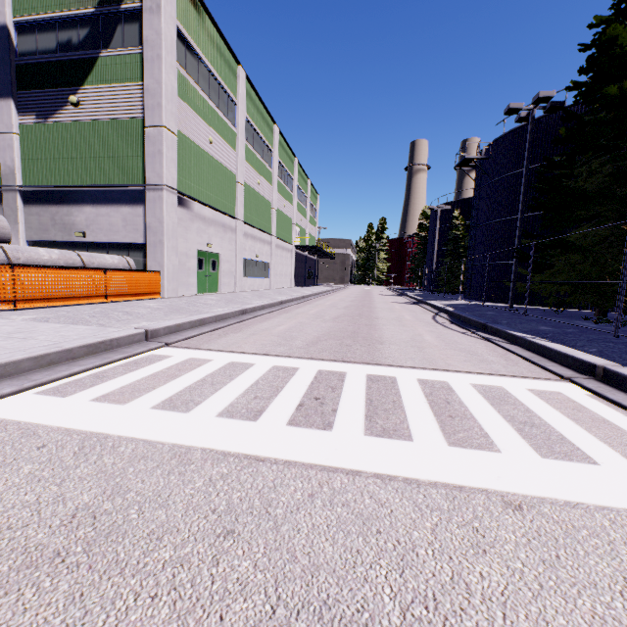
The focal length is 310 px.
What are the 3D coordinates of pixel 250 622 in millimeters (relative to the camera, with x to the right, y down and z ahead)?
(-248, 1212, 1229)

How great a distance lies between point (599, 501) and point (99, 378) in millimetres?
4896

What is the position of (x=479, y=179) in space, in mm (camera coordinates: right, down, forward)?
(13797, -11111, 26047)

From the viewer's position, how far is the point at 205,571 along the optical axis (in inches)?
56.4

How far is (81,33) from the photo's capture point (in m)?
14.4

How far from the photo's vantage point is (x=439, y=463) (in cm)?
237

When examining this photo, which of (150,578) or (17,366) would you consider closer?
(150,578)

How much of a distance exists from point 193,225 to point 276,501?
56.5ft

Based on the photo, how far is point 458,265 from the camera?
38.3 m

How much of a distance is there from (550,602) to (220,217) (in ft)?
69.0

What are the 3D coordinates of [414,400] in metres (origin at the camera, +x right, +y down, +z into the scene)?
(1.17, 1.00, 3.63)

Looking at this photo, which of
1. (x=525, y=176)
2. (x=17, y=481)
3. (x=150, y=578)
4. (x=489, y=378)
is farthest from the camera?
(x=525, y=176)

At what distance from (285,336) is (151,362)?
10.1ft

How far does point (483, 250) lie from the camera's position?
24734 mm

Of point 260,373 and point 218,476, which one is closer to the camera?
point 218,476

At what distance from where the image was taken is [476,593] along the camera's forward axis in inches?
54.5

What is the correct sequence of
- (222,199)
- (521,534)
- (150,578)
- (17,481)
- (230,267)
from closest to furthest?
(150,578), (521,534), (17,481), (222,199), (230,267)

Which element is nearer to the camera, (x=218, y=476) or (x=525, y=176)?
(x=218, y=476)

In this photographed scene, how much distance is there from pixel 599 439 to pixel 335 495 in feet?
8.61

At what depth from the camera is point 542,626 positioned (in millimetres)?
1260

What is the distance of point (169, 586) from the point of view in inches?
53.4

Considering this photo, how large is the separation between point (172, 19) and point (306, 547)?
1982 cm

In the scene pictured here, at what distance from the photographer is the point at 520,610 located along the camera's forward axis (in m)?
1.32
